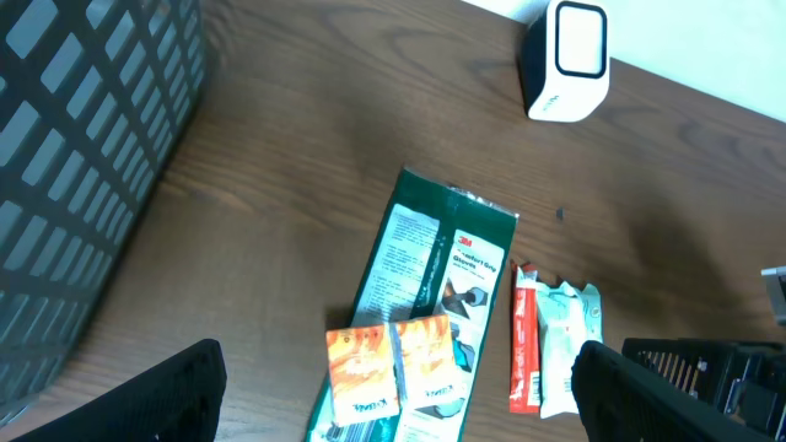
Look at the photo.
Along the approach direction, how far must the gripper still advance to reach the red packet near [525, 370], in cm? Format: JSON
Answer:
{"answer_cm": 22.2}
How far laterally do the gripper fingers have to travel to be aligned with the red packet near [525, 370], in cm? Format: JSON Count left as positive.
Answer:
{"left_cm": -12.9}
